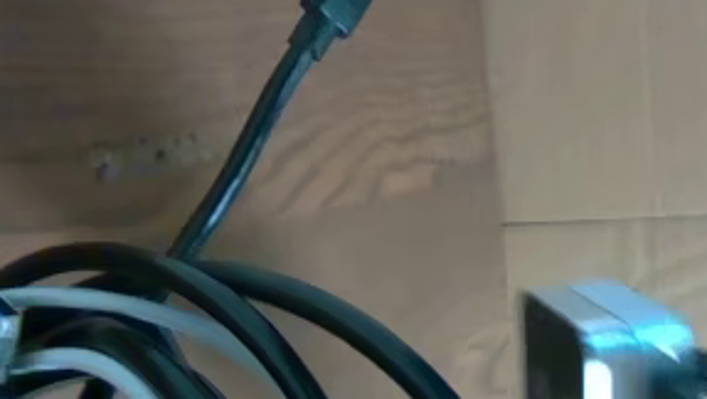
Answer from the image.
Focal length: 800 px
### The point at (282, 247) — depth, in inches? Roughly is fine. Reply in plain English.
Close to 20 inches.

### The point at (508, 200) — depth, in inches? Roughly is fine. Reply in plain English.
Close to 34 inches.

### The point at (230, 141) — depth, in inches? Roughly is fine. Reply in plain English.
Close to 19 inches.

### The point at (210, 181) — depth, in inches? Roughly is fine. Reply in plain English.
Close to 18 inches.

